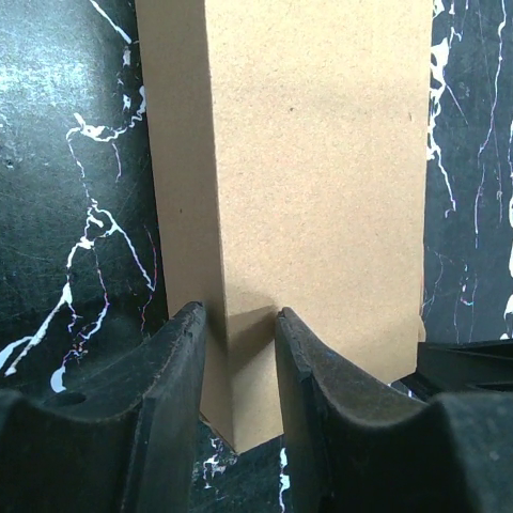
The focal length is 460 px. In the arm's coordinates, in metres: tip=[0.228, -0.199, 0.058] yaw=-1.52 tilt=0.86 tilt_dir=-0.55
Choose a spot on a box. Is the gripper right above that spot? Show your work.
Box: pixel (285, 80)
Going straight down, the gripper lands at: (237, 315)
Offset right in the image ≈ 0.011 m
Offset up in the image ≈ 0.072 m
Image right, in the arm's axes = (cos(yaw), sin(yaw)) = (cos(-1.52), sin(-1.52)) = (0.051, -0.999)
Image up, in the arm's axes = (-sin(yaw), cos(yaw)) = (0.999, 0.051)
Move = offset right × image right + offset up × image up = 0.011 × (0.051, -0.999) + 0.072 × (0.999, 0.051) = (0.072, -0.007) m
New position = tip + move = (0.228, -0.199) + (0.072, -0.007) = (0.300, -0.206) m
Length of the move = √(0.072² + (-0.007)²) = 0.072 m
Lined up (within 0.02 m)? 0.072 ≥ 0.02, so no
